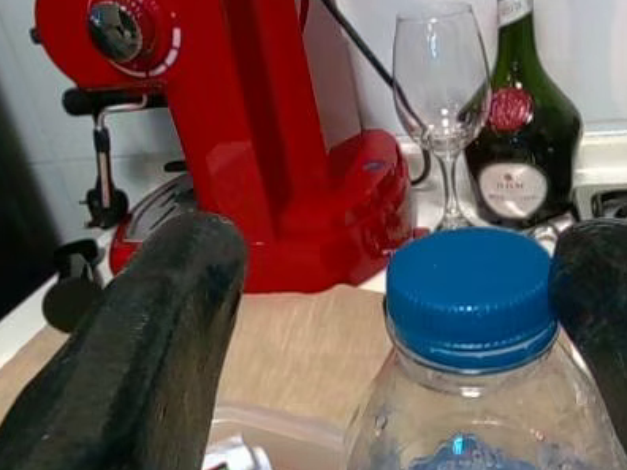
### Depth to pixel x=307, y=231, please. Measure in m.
0.498 m.

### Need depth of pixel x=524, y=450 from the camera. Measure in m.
0.115 m.

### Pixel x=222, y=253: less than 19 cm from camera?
Yes.

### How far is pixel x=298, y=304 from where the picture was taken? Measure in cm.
50.5 cm.

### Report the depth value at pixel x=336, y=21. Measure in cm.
54.6 cm.

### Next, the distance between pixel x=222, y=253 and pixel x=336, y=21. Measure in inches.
19.5 in.

